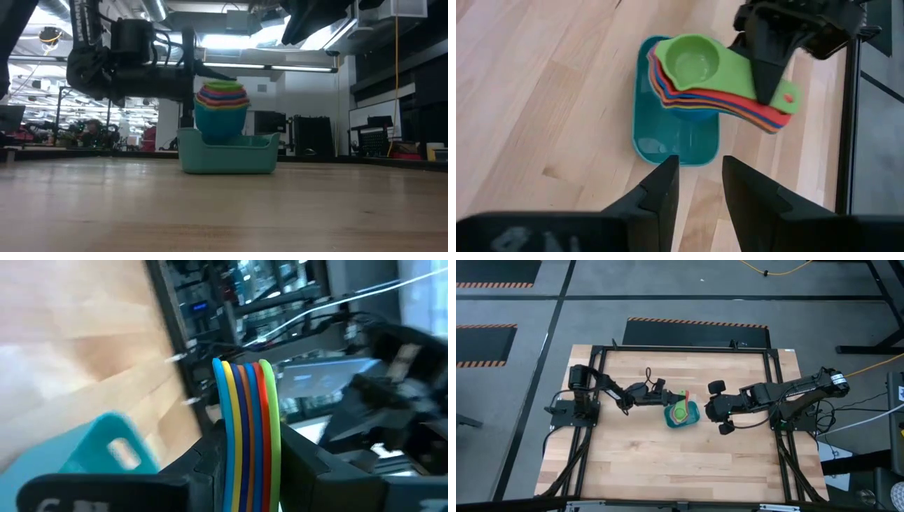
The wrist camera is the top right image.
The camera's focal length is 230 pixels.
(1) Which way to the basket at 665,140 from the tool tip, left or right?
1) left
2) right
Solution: 1) left
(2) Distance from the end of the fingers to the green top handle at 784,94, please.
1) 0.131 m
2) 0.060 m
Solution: 1) 0.131 m
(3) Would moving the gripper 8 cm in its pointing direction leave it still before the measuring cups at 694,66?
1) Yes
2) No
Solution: 1) Yes
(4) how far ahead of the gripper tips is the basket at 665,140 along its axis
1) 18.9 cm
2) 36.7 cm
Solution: 1) 18.9 cm
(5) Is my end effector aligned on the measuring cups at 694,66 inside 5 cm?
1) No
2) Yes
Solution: 2) Yes
